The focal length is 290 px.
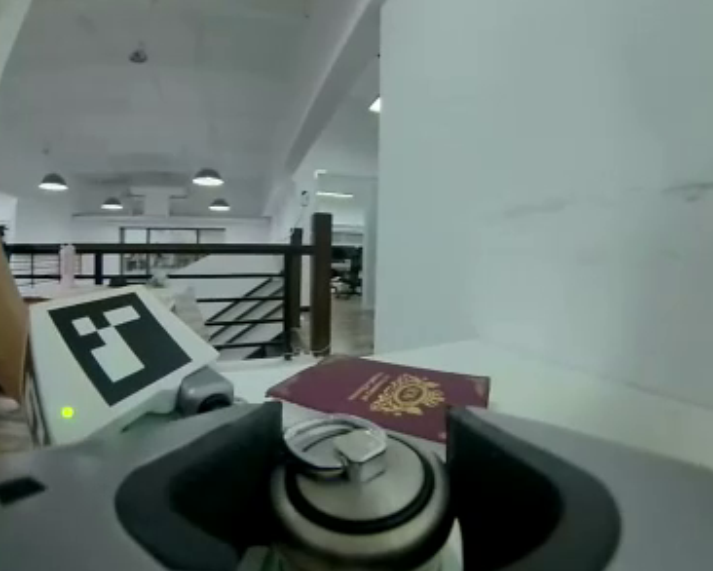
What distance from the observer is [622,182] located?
13.13 inches

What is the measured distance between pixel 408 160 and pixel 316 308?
166.1 cm

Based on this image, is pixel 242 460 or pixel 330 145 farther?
pixel 330 145

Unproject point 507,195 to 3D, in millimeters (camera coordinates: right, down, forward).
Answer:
(315, -185, 554)

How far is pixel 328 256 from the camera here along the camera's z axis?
2.340 m

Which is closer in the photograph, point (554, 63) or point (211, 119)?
point (554, 63)

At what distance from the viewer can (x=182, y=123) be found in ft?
12.339

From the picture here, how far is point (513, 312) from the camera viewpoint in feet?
1.824

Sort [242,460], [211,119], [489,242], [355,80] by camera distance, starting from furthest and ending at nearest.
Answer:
[211,119], [355,80], [489,242], [242,460]

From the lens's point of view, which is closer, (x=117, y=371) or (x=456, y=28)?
(x=117, y=371)

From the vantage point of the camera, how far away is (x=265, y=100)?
365.6 centimetres

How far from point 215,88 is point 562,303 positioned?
443.4 cm

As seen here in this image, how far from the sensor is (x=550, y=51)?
40.0 cm

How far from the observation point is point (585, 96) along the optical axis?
361 millimetres

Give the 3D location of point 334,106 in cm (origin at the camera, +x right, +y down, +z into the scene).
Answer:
(-18.9, -145.8, 214.8)

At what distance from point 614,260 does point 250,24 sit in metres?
3.753

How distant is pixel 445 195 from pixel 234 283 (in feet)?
7.636

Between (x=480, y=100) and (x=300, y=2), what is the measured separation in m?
3.080

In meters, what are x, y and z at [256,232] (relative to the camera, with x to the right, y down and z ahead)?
(-1.810, -0.934, 5.095)

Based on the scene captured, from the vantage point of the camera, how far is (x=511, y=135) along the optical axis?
527 mm

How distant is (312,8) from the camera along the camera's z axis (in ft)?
7.527

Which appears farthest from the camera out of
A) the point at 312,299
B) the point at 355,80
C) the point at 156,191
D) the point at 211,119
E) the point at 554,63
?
the point at 156,191

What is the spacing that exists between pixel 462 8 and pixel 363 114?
147.40 inches
